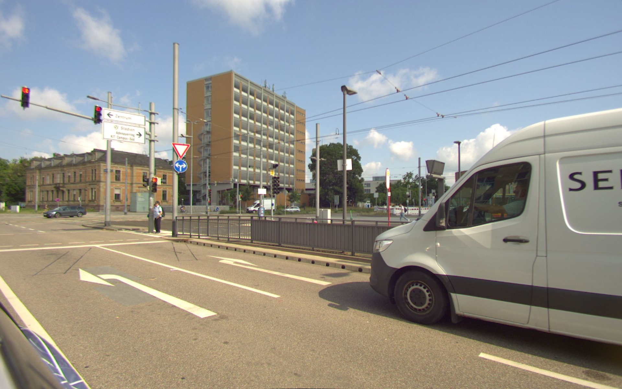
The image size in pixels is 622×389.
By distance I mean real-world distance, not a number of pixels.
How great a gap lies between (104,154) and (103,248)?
237 feet

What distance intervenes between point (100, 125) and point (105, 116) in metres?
0.69

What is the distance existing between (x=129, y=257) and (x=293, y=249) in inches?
187

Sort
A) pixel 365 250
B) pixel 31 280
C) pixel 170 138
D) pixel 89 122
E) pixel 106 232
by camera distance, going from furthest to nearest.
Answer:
pixel 106 232 > pixel 170 138 > pixel 89 122 > pixel 365 250 > pixel 31 280

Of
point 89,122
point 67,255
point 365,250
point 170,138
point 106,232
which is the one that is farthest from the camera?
point 106,232

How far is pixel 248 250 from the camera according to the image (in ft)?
34.7

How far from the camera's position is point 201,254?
405 inches

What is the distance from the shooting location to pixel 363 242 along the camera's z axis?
8489 mm

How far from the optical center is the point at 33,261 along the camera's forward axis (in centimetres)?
841

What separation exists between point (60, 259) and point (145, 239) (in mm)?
6176

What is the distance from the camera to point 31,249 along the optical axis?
35.0 feet

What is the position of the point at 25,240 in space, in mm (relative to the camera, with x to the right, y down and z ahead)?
(-11701, 1909, 13487)

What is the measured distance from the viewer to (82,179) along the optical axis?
75.4 meters

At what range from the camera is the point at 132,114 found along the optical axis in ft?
50.0

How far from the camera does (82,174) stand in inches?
2961

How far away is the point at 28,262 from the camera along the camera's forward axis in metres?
8.33

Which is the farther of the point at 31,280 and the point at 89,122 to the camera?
the point at 89,122

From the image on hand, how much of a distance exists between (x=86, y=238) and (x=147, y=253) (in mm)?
6269

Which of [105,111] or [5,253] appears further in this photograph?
[105,111]

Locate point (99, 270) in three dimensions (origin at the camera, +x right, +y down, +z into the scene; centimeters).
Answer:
(-473, 172, 740)

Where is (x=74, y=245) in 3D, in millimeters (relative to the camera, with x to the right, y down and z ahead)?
(-8661, 1880, 12077)

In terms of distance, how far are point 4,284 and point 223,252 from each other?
19.4ft

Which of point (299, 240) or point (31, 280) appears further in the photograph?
point (299, 240)
